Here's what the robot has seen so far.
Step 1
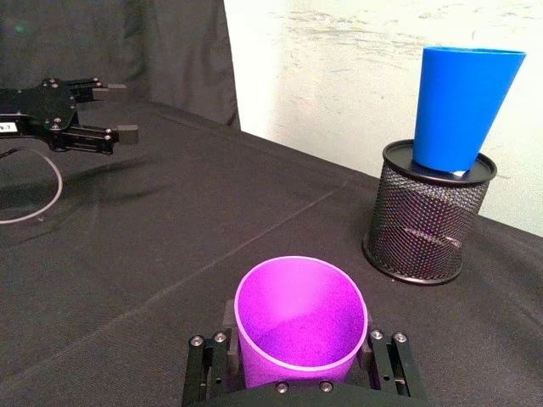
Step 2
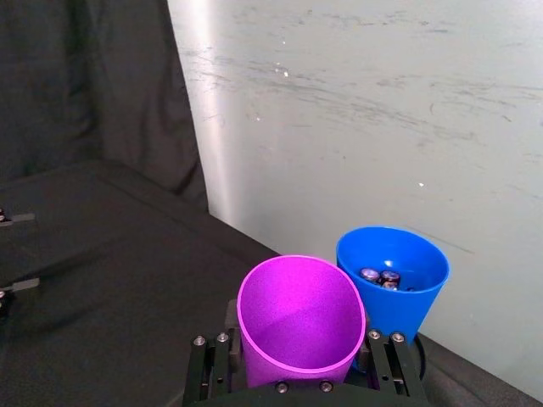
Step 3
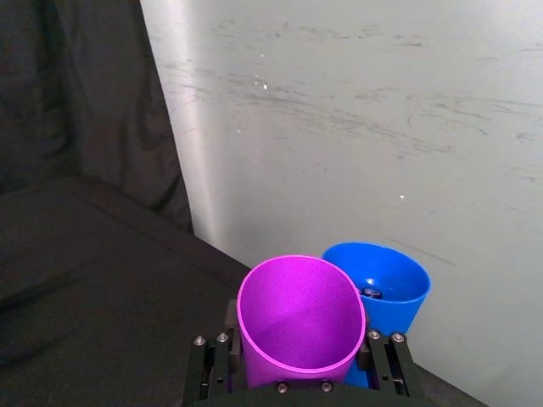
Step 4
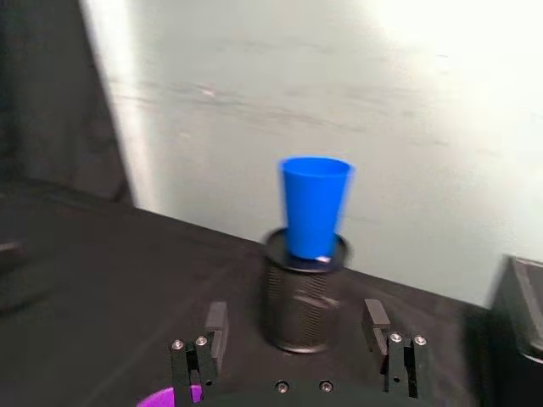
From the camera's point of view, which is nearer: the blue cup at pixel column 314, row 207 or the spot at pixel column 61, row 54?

the blue cup at pixel column 314, row 207

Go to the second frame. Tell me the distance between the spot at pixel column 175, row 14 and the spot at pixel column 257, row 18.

12.0 in

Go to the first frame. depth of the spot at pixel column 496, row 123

22.1 in

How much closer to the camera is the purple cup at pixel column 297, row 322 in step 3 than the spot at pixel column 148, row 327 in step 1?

2.5 in

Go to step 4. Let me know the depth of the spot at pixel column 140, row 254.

18.7 in

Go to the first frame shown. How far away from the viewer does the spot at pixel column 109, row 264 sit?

11.5 in

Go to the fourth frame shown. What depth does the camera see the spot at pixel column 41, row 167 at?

30.4 in

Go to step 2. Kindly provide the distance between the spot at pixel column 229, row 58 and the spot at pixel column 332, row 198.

16.3 in

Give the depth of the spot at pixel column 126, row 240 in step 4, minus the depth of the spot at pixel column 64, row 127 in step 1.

8.4 in

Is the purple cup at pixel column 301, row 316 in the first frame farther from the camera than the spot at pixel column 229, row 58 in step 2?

no

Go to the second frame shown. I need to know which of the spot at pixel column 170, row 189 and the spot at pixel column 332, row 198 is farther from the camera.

the spot at pixel column 170, row 189

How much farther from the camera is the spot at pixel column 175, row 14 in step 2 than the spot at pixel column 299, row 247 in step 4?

22.4 in

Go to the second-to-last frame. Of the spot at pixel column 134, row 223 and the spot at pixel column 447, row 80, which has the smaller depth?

the spot at pixel column 447, row 80

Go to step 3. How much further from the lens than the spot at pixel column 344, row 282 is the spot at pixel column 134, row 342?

8.1 in

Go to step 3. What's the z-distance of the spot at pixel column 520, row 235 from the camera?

18.4 in

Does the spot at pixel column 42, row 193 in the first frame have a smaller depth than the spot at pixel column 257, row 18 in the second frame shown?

yes

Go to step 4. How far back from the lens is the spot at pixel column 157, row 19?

31.1 in

